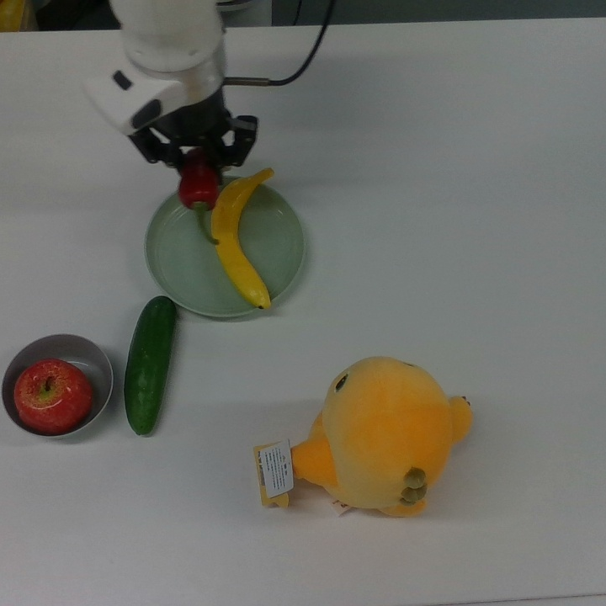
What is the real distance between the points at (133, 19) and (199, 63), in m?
0.072
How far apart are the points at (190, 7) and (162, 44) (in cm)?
4.3
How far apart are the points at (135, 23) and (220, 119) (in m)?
0.171
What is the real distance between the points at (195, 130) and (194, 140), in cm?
5.6
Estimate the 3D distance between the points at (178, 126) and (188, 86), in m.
0.067
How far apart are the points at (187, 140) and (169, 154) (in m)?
0.028
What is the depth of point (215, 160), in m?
0.812
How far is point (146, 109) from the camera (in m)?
0.656
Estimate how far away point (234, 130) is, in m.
0.773
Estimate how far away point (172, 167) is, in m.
0.838
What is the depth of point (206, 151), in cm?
78.7
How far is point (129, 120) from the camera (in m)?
0.651
